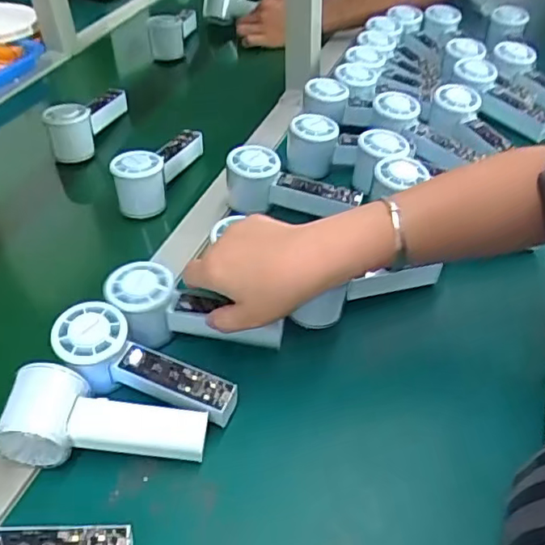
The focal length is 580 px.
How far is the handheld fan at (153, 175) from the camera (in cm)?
68.6
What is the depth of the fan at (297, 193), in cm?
63.8
